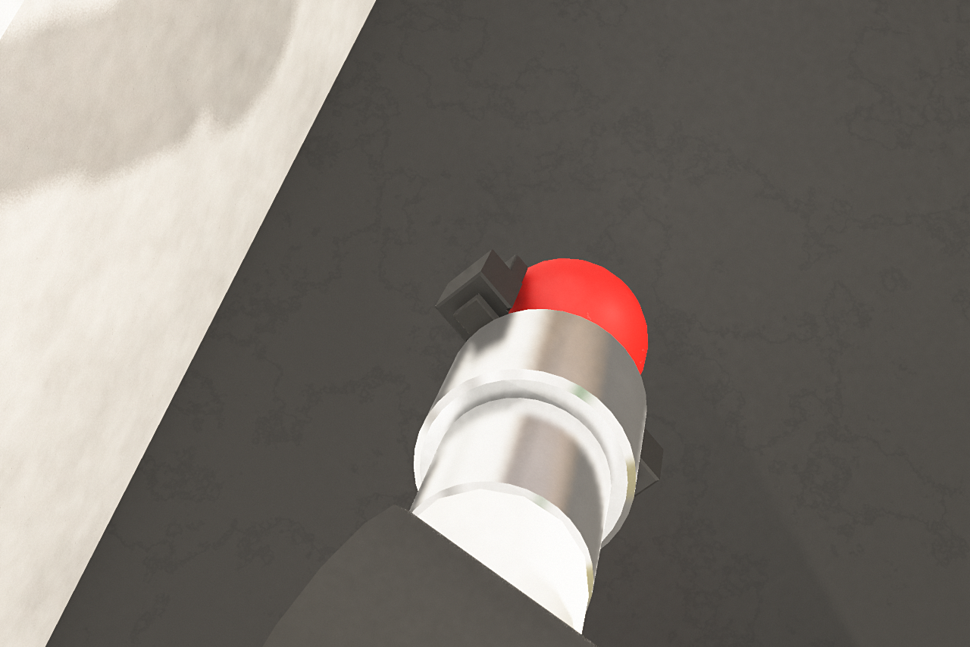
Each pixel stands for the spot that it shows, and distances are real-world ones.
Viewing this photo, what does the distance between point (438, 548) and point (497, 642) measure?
0.030m

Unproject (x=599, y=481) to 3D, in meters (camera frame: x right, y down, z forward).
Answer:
(0.035, 0.049, 0.462)

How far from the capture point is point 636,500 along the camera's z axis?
905 millimetres

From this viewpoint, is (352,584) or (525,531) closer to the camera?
(352,584)

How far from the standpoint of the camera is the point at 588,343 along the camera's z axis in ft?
1.685

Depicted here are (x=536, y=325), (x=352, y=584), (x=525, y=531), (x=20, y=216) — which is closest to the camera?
(x=352, y=584)

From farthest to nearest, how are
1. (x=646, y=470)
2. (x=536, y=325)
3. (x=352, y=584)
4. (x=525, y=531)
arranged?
1. (x=646, y=470)
2. (x=536, y=325)
3. (x=525, y=531)
4. (x=352, y=584)

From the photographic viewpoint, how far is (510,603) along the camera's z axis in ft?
1.165

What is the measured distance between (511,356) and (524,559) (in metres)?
0.113

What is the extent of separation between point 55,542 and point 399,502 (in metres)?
0.201

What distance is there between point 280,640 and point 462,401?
159 millimetres

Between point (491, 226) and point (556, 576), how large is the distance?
596mm

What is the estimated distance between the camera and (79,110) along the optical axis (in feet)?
2.248

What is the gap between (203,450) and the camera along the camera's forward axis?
92.2 cm

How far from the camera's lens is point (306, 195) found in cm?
98.9

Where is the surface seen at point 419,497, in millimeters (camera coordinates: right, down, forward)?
(-19, 51, 438)

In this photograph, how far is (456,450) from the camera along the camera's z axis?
0.452m

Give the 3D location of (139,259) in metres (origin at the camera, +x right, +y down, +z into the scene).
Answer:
(-0.187, -0.035, 0.811)

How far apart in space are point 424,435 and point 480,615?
0.151 metres

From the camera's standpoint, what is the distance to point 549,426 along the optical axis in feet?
1.517

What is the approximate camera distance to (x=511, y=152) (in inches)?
39.33

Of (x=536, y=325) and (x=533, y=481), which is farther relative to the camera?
(x=536, y=325)
